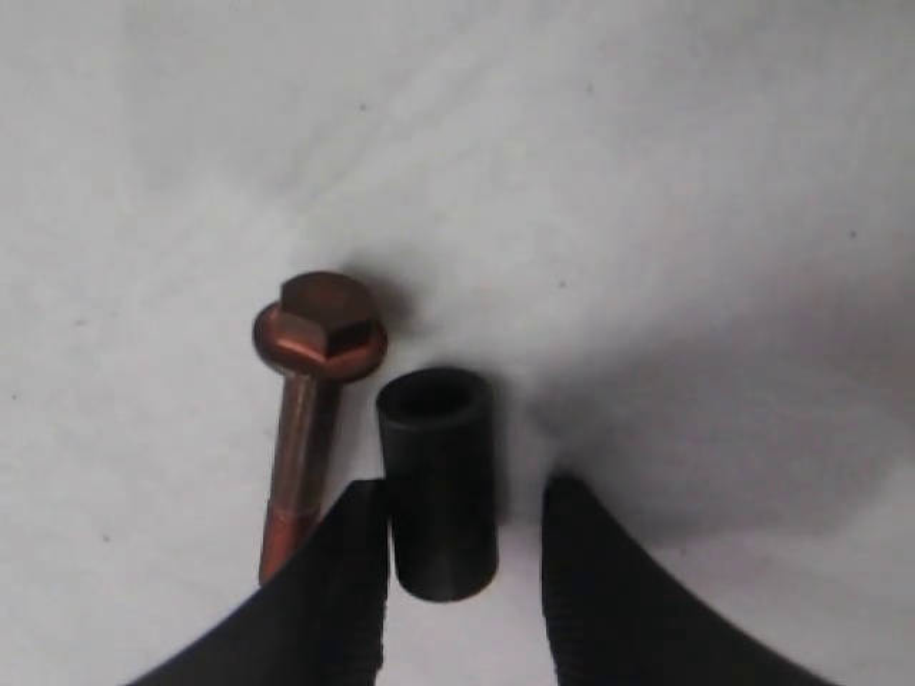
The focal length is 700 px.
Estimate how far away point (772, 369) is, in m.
0.10
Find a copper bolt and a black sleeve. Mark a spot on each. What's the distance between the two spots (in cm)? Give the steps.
Copper bolt: at (303, 415), depth ≈ 11.0 cm
Black sleeve: at (439, 430), depth ≈ 10.1 cm
Offset in the image plane ≈ 2.2 cm
Depth offset = 11.0 − 10.1 = 0.9 cm
Distance = √(offset in the image plane² + depth offset²) = √(2.2² + 0.9²) = 2.4 cm
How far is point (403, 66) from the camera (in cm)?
9.6
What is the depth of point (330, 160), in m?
0.10
